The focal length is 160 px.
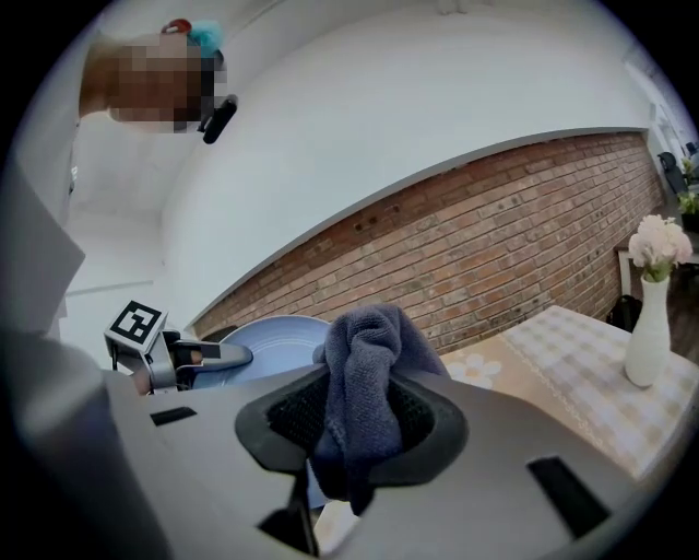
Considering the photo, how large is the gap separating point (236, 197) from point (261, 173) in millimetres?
248

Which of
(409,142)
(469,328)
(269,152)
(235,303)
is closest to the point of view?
(409,142)

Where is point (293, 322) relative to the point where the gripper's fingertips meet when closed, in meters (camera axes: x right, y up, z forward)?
(-0.084, -0.016, 0.146)

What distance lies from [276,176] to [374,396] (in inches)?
38.62

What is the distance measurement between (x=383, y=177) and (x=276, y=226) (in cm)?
55.7

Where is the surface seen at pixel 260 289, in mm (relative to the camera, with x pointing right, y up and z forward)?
(-624, -70, 1063)

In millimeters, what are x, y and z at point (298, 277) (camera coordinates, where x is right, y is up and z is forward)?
(-302, 11, 940)

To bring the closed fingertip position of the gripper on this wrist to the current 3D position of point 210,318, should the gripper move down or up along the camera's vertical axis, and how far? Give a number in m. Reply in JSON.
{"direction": "down", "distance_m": 0.362}

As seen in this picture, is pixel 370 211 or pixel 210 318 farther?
pixel 210 318

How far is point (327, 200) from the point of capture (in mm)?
675

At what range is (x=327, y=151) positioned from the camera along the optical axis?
2.094 feet

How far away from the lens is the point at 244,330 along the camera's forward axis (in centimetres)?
22.2

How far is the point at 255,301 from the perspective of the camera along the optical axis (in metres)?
1.10

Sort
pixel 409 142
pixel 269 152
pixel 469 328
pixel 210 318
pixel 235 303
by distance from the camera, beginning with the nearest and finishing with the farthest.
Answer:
1. pixel 409 142
2. pixel 469 328
3. pixel 269 152
4. pixel 235 303
5. pixel 210 318

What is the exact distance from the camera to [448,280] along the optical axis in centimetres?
67.6

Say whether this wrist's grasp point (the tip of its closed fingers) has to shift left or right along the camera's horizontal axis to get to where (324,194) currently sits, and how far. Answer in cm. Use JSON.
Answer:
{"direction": "left", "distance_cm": 10.4}

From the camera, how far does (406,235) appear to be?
28.48 inches

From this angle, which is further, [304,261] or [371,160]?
[304,261]

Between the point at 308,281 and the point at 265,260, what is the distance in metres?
0.27

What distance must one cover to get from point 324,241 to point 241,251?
519 mm

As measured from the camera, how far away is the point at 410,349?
100 mm

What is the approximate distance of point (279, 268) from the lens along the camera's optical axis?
986 millimetres

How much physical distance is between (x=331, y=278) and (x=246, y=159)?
948mm

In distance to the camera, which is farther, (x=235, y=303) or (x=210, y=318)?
(x=210, y=318)

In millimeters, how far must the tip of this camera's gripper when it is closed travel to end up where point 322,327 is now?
147

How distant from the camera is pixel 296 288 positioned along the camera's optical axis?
0.95m

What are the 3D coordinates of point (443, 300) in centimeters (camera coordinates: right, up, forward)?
(42.7, -9.6, 68.9)
